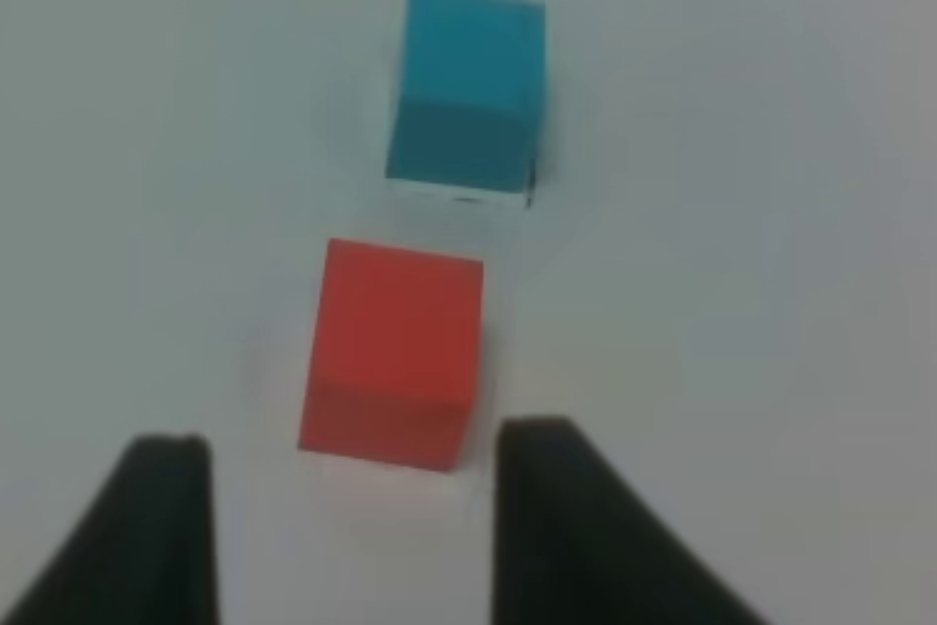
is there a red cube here yes
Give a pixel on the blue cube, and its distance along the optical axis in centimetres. (469,90), 40 cm
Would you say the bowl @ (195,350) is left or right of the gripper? bowl not found
